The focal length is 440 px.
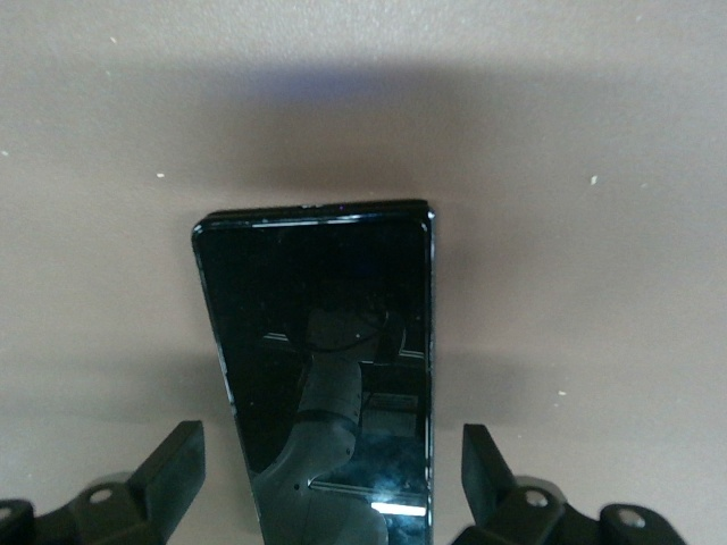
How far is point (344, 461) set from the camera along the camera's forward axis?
0.159 metres

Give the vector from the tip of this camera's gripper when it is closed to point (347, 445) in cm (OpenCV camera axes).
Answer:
(0.4, 0.1, -0.8)

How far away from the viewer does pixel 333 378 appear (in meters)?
0.145

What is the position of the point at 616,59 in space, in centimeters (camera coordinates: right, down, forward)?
(6.5, -5.6, 11.4)

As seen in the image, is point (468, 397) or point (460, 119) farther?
point (468, 397)

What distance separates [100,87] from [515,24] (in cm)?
11.1

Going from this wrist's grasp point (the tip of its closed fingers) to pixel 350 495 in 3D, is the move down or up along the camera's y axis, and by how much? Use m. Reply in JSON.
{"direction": "down", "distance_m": 0.024}

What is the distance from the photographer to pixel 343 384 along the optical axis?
0.478 ft

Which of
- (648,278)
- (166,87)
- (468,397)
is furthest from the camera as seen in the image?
(468,397)

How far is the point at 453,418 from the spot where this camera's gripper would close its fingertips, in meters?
0.045

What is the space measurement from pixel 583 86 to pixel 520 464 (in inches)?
5.63

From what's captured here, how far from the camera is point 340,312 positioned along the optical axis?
0.135 meters

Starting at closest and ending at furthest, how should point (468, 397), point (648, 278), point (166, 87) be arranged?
point (166, 87), point (648, 278), point (468, 397)

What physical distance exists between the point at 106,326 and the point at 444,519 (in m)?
0.162

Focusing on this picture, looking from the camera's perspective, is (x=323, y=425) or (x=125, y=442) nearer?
(x=323, y=425)

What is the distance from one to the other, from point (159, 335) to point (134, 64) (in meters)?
0.087

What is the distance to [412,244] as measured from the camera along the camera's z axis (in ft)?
0.412

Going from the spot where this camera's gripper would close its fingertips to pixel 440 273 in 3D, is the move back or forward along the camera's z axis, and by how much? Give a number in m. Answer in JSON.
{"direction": "back", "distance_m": 0.022}

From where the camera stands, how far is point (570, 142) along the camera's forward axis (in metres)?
0.123

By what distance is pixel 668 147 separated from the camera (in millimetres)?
123

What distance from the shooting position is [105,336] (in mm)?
155

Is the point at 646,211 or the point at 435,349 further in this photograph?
the point at 435,349

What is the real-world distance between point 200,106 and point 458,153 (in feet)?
0.240

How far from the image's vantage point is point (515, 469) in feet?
0.593

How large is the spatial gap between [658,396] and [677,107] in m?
0.104

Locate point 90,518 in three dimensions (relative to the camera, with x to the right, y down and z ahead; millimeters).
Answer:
(-62, 55, 98)

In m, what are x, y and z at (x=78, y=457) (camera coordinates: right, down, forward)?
(-0.120, 0.076, 0.182)
